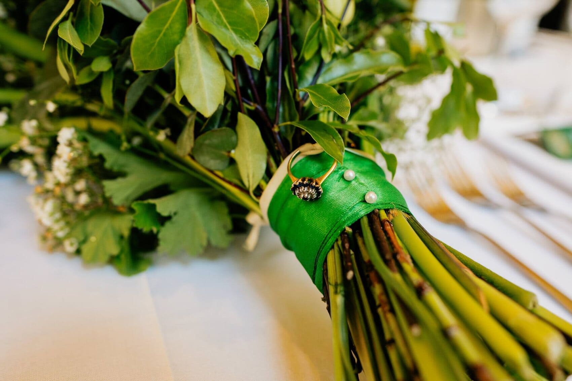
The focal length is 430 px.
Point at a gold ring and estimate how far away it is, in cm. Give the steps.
Position in the image: (308, 183)
Endpoints: (287, 174), (322, 190)
Apparent size = sqrt((322 - 287)**2 + (190 - 174)**2) = 38 px
Actual size ~ 1.5 cm
Distance = focal length * actual size / apparent size = 430 * 1.5 / 38 = 17.0 cm
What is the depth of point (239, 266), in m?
0.231
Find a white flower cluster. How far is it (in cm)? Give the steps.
Position in the image: (57, 180)
Endpoints: (45, 103), (76, 250)
Apparent size = sqrt((76 - 45)**2 + (250 - 103)**2) = 150 px
Actual size ~ 8.5 cm
Distance = focal length * actual size / apparent size = 430 * 8.5 / 150 = 24.4 cm
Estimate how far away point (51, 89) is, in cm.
22.7
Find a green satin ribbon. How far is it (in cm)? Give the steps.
Position in the image: (329, 208)
Endpoints: (282, 242), (379, 166)
Apparent size = sqrt((379 - 282)**2 + (242 - 166)**2) = 123 px
Actual size ~ 5.0 cm
Distance = focal length * actual size / apparent size = 430 * 5.0 / 123 = 17.5 cm
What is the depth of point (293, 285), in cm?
21.8
